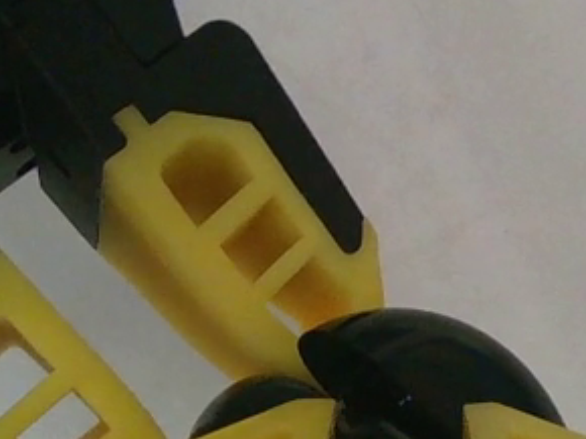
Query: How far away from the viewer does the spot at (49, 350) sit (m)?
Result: 0.100
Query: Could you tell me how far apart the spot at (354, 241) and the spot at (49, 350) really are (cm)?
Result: 4.3
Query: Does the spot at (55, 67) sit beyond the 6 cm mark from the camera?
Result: Yes.
